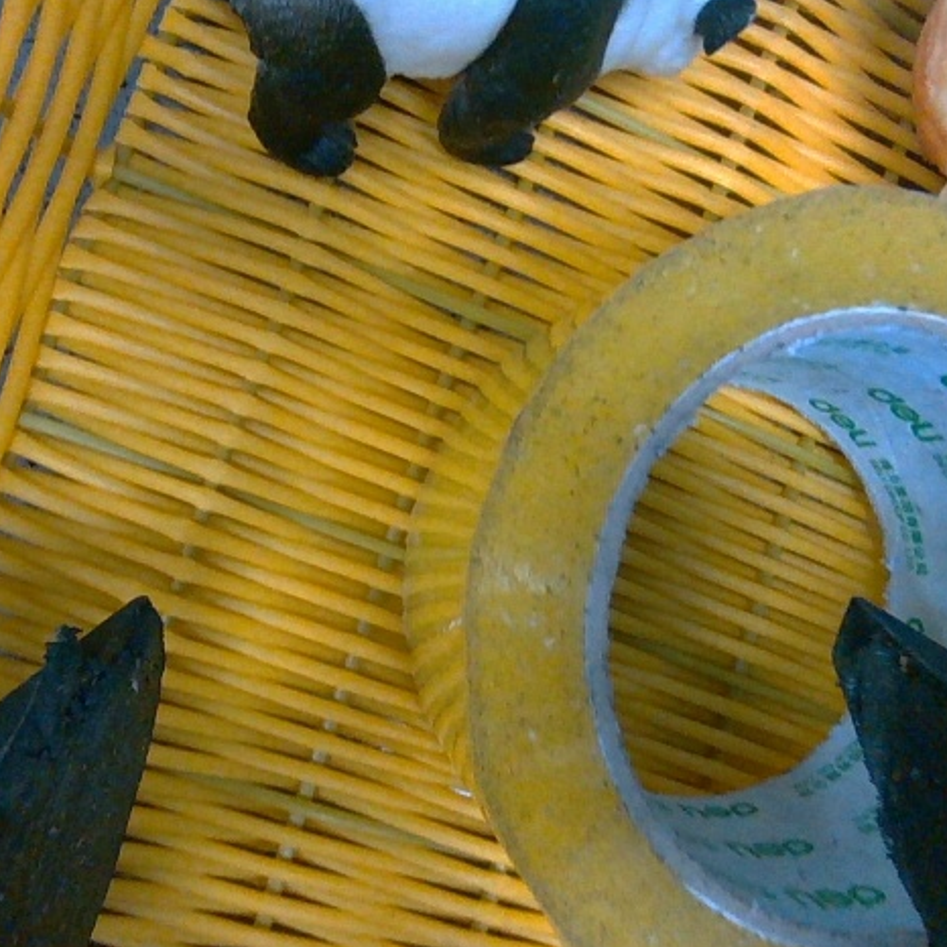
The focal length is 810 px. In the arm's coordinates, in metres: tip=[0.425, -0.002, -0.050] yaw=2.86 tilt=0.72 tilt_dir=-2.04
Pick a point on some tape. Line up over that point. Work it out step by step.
Tape: at (582, 387)
Spot straight below the gripper: (500, 628)
Gap right in the picture ≈ 0.006 m
Gap up in the picture ≈ 0.028 m
Picture right, in the arm's axes = (cos(yaw), sin(yaw)) = (cos(2.86), sin(2.86)) = (-0.961, 0.278)
Picture up, in the arm's axes = (-sin(yaw), cos(yaw)) = (-0.278, -0.961)
Move = gap right · picture right + gap up · picture up = 0.006 · (-0.961, 0.278) + 0.028 · (-0.278, -0.961) = (-0.014, -0.025) m
Goal = tip + move = (0.425, -0.002) + (-0.014, -0.025) = (0.411, -0.027) m
Distance to move = √((-0.014)² + (-0.025)²) = 0.029 m
Already lined up (within 0.02 m)? 0.029 ≥ 0.02, so no
